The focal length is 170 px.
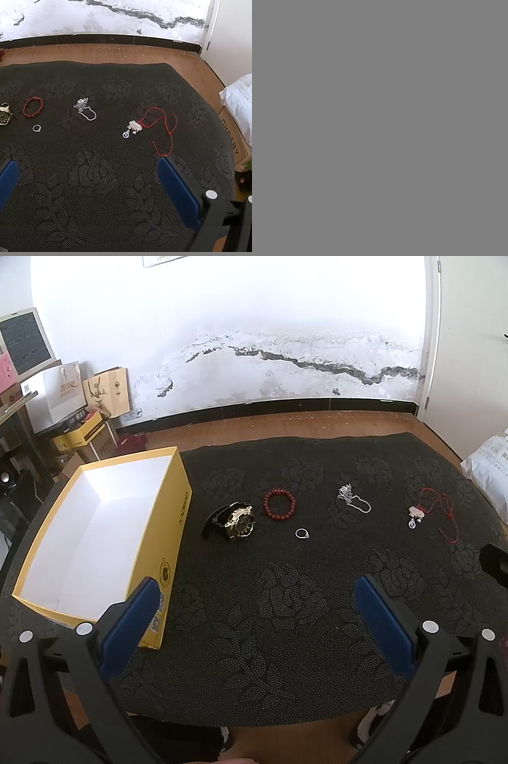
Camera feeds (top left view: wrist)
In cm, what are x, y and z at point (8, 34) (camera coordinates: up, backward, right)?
(96.3, -127.2, -118.7)

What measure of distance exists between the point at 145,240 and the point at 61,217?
15.3 centimetres

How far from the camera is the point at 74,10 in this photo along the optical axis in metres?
1.272

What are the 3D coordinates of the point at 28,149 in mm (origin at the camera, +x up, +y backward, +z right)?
(-54, -321, -204)

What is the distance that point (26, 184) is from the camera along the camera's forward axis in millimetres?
275

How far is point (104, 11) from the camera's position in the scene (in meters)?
1.333

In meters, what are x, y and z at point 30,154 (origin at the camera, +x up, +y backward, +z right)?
(-0.065, -0.315, -0.196)

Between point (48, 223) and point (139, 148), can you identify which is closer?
point (48, 223)

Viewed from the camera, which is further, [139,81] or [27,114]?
[139,81]

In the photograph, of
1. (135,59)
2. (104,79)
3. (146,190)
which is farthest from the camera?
(135,59)

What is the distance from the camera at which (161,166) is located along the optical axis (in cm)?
11.5

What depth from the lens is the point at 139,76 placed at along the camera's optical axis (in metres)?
0.534

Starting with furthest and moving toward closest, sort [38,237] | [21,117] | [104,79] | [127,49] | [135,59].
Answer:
[127,49] > [135,59] > [104,79] > [21,117] > [38,237]

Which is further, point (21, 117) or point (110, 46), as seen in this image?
point (110, 46)

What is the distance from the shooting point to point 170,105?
0.471m

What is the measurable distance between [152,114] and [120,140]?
11.8 centimetres

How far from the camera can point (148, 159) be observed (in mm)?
357

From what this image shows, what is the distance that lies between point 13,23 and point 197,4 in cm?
192.4

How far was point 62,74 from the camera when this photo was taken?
49.3 cm

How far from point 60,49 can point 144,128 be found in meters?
1.454

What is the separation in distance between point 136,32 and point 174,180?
175.0cm

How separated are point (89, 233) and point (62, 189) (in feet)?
0.318

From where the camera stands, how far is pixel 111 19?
1414 mm
